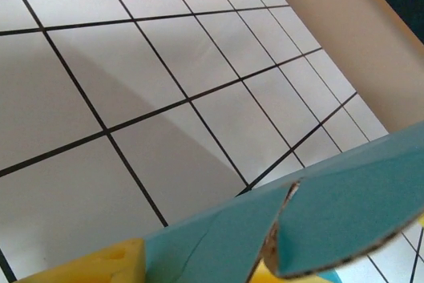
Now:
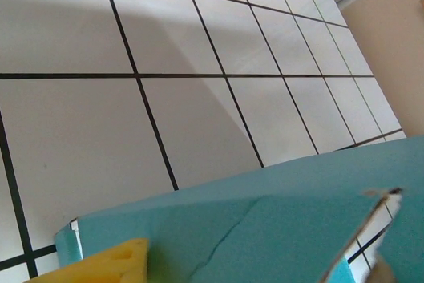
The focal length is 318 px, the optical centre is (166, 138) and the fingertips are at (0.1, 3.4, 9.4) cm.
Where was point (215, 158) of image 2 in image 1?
[199, 189]
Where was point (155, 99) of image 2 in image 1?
[129, 150]
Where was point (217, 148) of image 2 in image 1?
[199, 178]
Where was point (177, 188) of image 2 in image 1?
[167, 225]
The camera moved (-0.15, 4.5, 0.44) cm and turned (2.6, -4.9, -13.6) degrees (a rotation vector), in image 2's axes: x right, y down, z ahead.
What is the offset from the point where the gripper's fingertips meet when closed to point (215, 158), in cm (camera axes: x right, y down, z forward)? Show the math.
Same point in image 1: (199, 189)
Lens distortion: small
Without the rotation = (199, 189) rotated by (-2.6, 4.9, 13.6) degrees = (212, 214)
Disparity in y = 214 − 158 = 56 px
Pixels from centre = 214 − 138 = 76 px
Depth = (focal length × move down − pixels from centre × move ahead) ÷ disparity = (318 × 4.5 − 76 × 0.44) ÷ 56 = (1431 − 33.44) ÷ 56 = 1397.56 ÷ 56 = 25.0 cm
Right of the camera = (x − centre x) × depth ÷ focal length = (215 − 166) × 25.0 ÷ 318 = 3.9 cm
Down from the camera = (y − centre y) × depth ÷ focal length = (158 − 138) × 25.0 ÷ 318 = 1.6 cm
Offset = (right, down, depth) − fingertips = (3.9, 1.6, 25.0) − (0.1, 3.4, 9.4) = (3.8, -1.8, 15.6) cm
Between the fingers? no
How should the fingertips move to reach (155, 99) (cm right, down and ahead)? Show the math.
Same point in image 1: (129, 150)
Lens distortion: small
Without the rotation = (129, 150) rotated by (-2.6, 4.9, 13.6) degrees = (153, 158)
Disparity in y = 158 − 99 = 59 px
Pixels from centre = 158 − 138 = 20 px
Depth = (focal length × move down − pixels from centre × move ahead) ÷ disparity = (318 × 4.5 − 20 × 0.44) ÷ 59 = (1431 − 8.8) ÷ 59 = 1422.2 ÷ 59 = 24.1 cm
Right of the camera = (x − centre x) × depth ÷ focal length = (155 − 166) × 24.1 ÷ 318 = -0.8 cm
Down from the camera = (y − centre y) × depth ÷ focal length = (99 − 138) × 24.1 ÷ 318 = -3.0 cm
Offset = (right, down, depth) − fingertips = (-0.8, -3.0, 24.1) − (0.1, 3.4, 9.4) = (-0.9, -6.4, 14.7) cm
Between the fingers? no
